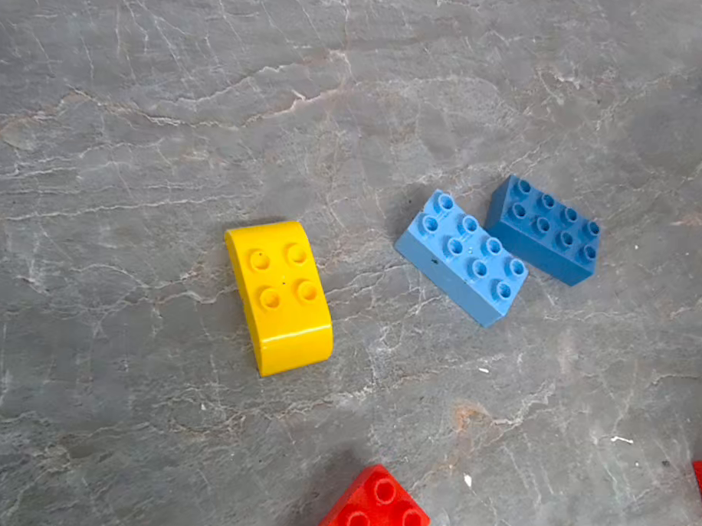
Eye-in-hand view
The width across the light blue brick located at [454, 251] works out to 3.6 centimetres.
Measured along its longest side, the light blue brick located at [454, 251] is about 6.3 centimetres.
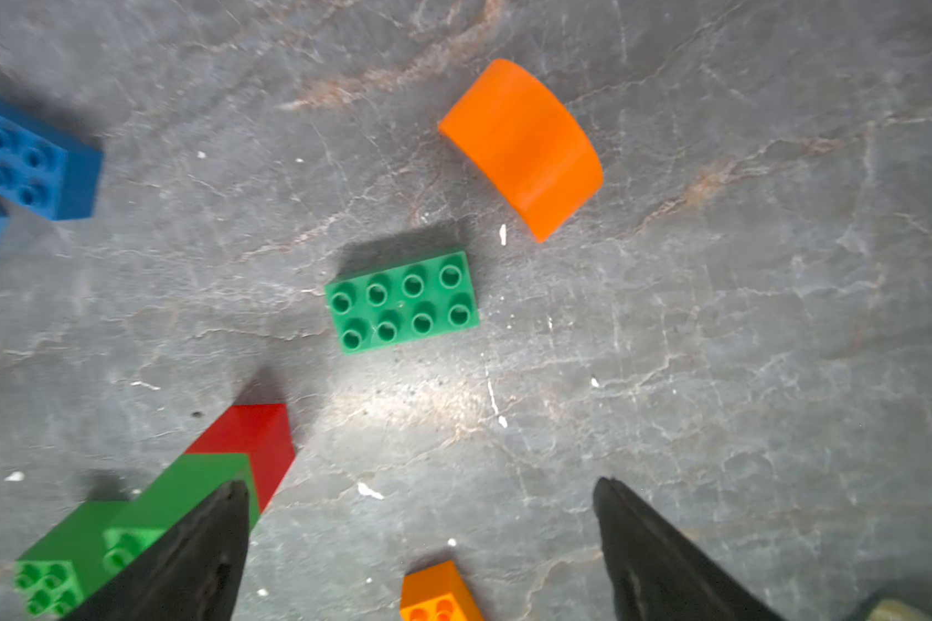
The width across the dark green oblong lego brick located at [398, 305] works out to 3.2 centimetres.
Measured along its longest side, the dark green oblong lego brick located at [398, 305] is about 6.4 centimetres.
